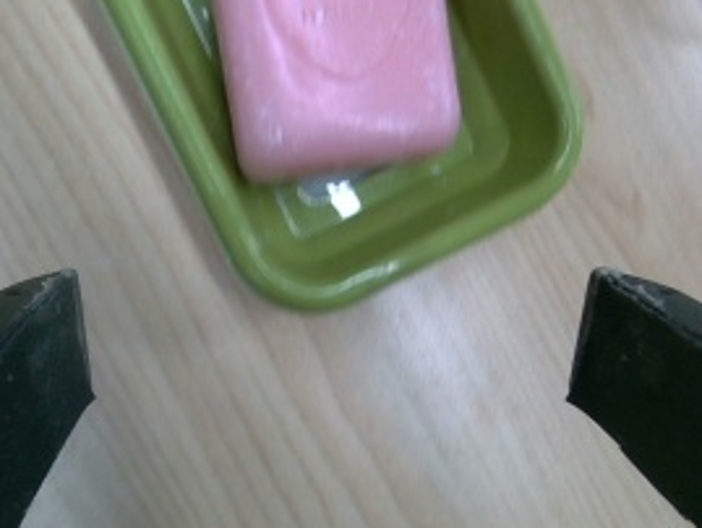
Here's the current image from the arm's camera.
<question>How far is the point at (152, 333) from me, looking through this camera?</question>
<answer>15.2 centimetres</answer>
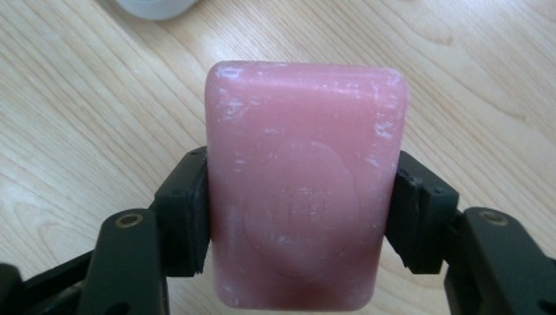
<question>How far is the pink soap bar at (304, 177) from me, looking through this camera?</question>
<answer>7.2 centimetres</answer>
